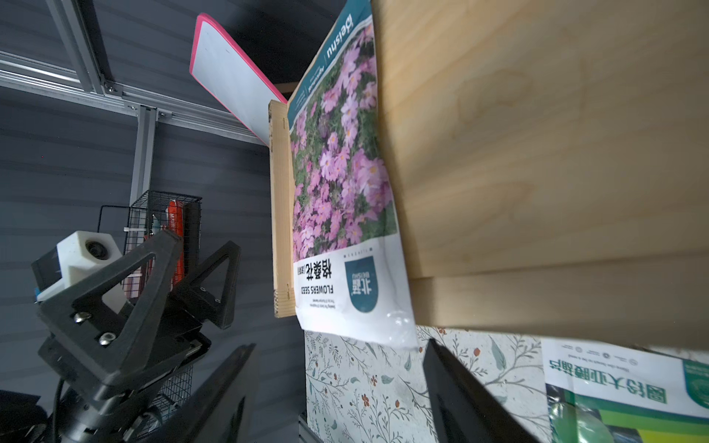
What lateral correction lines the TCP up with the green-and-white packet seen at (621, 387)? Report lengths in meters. 0.217 to the right
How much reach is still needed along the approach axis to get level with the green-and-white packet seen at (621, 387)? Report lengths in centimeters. 5.9
